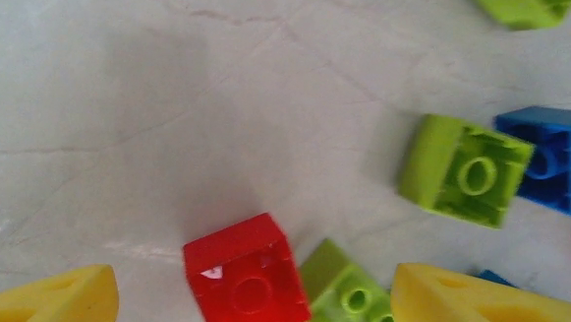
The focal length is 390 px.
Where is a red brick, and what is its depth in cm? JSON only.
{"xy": [248, 283], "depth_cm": 11.7}
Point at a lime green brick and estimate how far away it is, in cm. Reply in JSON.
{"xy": [350, 315], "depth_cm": 13.1}
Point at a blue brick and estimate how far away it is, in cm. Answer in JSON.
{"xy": [543, 159], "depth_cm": 13.6}
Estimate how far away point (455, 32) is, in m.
0.141
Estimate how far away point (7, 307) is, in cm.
7.0
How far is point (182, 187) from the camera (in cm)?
12.9
